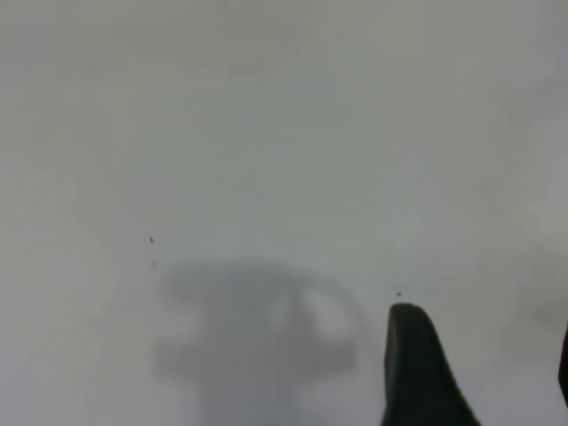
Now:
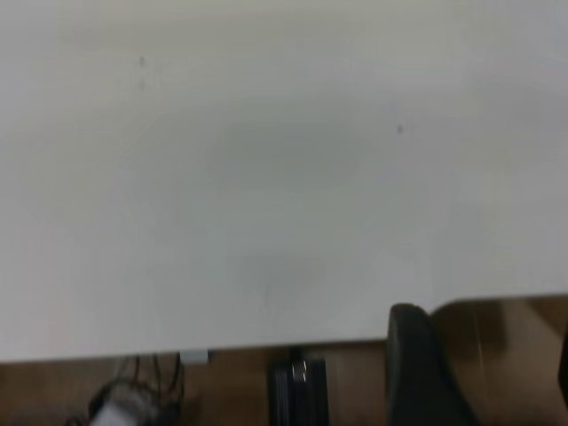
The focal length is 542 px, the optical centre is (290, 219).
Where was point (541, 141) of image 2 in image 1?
[547, 312]
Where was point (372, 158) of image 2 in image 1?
[382, 341]
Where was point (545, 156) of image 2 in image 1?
[550, 328]
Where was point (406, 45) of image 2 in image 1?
[412, 215]
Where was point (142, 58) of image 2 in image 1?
[145, 248]
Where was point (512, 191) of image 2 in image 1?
[519, 367]
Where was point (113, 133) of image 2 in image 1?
[121, 334]
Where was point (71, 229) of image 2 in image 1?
out of view
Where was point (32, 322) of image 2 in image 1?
out of view
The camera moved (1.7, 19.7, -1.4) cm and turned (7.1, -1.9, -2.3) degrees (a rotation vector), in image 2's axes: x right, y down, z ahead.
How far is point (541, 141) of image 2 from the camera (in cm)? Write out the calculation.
In image 1: (547, 312)
Lens distortion: small
Without the rotation = (547, 312) rotated by (-7.1, 1.9, 2.3) degrees = (572, 396)
Parallax in y = 396 - 141 = 255 px
Pixels from centre = 396 - 219 = 177 px
Depth = (focal length × move down - pixels from centre × move ahead) / parallax = (542 × 19.7 - 177 × (-1.4)) / 255 = (10677.4 - (-247.8)) / 255 = 10925.2 / 255 = 42.8 cm
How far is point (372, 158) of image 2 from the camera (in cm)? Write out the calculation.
In image 1: (382, 341)
Lens distortion: small
Without the rotation = (382, 341) rotated by (-7.1, 1.9, 2.3) degrees = (398, 419)
Parallax in y = 419 - 158 = 261 px
Pixels from centre = 419 - 219 = 200 px
Depth = (focal length × move down - pixels from centre × move ahead) / parallax = (542 × 19.7 - 200 × (-1.4)) / 261 = (10677.4 - (-280)) / 261 = 10957.4 / 261 = 42.0 cm
